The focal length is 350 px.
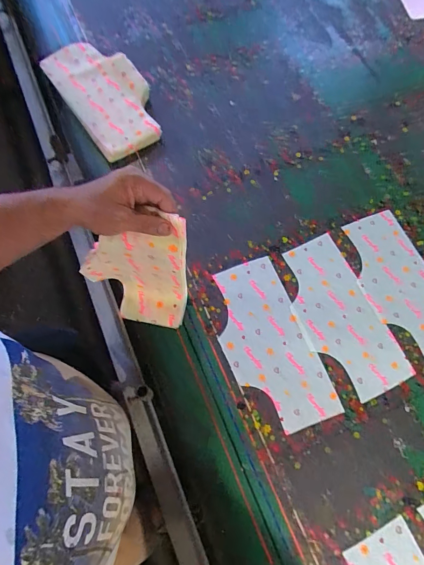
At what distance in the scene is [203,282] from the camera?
66.1 cm

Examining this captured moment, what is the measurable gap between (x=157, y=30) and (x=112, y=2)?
0.197 meters

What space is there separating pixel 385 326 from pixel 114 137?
66.4 cm

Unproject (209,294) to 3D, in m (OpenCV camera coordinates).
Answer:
(-0.005, 0.022, 0.654)

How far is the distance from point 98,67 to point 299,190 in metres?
0.556

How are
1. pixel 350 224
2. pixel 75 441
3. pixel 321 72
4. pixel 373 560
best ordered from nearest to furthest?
pixel 75 441, pixel 373 560, pixel 350 224, pixel 321 72

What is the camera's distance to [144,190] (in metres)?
0.412

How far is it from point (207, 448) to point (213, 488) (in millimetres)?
60

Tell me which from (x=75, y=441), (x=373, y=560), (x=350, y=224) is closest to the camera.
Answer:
(x=75, y=441)

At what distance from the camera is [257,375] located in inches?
23.94

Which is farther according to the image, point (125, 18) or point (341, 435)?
point (125, 18)

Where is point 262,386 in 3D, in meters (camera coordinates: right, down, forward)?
(0.088, 0.180, 0.602)

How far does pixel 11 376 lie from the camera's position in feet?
1.054

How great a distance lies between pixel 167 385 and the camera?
23.85 inches

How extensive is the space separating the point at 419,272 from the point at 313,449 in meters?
0.401

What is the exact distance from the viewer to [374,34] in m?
0.921

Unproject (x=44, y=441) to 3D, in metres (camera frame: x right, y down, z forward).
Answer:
(-0.156, 0.148, 0.323)

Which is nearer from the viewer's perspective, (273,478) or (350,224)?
(273,478)

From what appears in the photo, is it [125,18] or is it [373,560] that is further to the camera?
[125,18]

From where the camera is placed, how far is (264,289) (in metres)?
0.663

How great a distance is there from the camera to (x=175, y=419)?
0.591m

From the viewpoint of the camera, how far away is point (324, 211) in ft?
2.386

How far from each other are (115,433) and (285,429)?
287 millimetres
